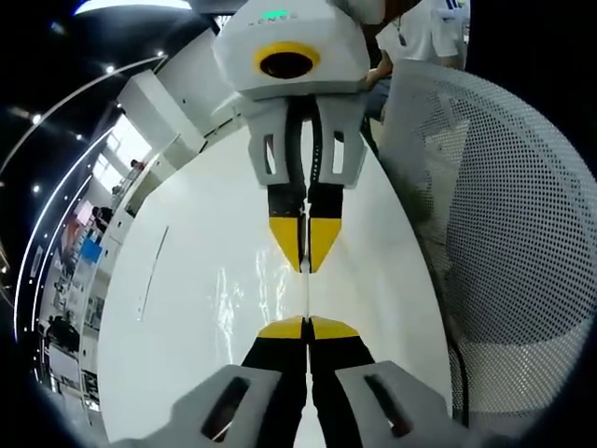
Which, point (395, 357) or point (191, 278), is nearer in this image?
point (395, 357)

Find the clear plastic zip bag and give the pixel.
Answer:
(307, 297)

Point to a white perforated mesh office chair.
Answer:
(513, 233)

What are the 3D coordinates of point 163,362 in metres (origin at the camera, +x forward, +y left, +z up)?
(0.236, 0.270, -0.265)

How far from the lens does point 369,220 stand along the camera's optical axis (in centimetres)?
24.8

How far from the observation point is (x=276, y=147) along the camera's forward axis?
128 mm

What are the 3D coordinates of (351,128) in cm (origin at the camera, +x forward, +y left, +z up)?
(11.4, -3.0, 6.2)

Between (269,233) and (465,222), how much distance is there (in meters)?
0.270

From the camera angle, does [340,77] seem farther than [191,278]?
No

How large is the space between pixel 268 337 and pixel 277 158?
111 millimetres

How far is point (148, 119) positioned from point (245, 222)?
4689 mm

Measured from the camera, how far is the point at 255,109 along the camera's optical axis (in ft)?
0.390

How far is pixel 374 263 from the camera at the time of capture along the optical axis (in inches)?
8.41

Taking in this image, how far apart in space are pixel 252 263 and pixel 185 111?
547.0 centimetres

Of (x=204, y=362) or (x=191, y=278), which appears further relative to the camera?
(x=191, y=278)

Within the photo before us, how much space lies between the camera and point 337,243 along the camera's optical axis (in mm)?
250

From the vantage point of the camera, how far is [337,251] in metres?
0.243

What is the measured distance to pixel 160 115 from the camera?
2839 millimetres

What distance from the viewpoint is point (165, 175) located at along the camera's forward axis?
277.7 cm

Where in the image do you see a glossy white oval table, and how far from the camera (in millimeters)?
(187, 307), 292 millimeters
